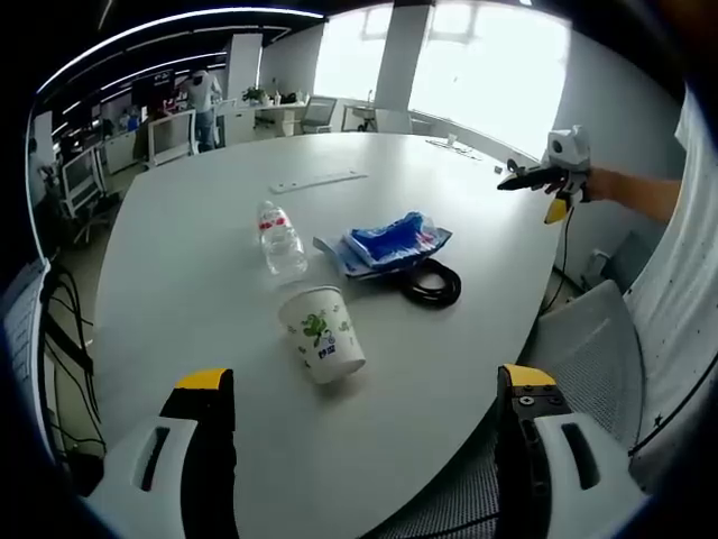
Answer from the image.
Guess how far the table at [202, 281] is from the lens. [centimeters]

Estimated at 28.2cm.

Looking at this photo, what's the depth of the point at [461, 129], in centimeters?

213.4cm.

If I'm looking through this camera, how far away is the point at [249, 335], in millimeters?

About 242mm from the camera.

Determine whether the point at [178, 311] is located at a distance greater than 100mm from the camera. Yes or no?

yes

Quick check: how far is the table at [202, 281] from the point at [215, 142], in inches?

Somewhere around 113.5in.

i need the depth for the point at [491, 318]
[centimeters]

I'd estimate 32.1cm.

